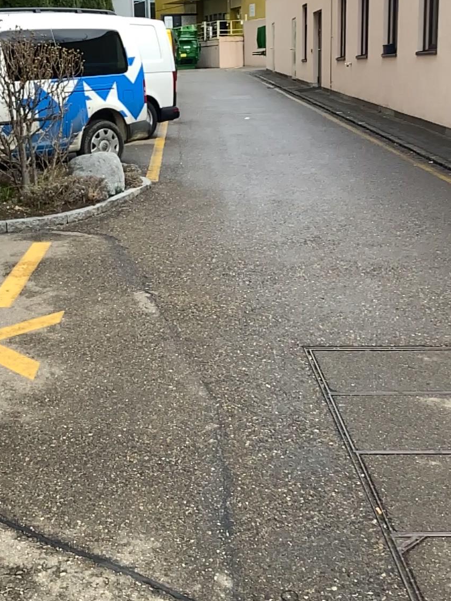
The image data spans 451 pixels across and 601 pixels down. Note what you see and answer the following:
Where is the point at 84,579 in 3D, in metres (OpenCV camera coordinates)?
(-0.41, 0.81, 2.51)

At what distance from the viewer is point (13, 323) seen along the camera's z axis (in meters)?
4.67

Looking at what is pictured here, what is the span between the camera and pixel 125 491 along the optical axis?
3.00 meters

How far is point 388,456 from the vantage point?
3302 millimetres

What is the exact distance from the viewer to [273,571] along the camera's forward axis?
8.50 feet

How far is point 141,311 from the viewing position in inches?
194

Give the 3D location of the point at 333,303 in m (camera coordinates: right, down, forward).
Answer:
(0.63, 0.02, 5.06)

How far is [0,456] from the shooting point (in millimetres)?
3221

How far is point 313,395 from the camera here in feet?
12.7

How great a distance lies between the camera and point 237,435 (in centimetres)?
345

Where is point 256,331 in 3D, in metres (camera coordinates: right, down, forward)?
(0.17, 0.17, 4.61)

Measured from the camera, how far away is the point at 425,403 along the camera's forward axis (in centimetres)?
377
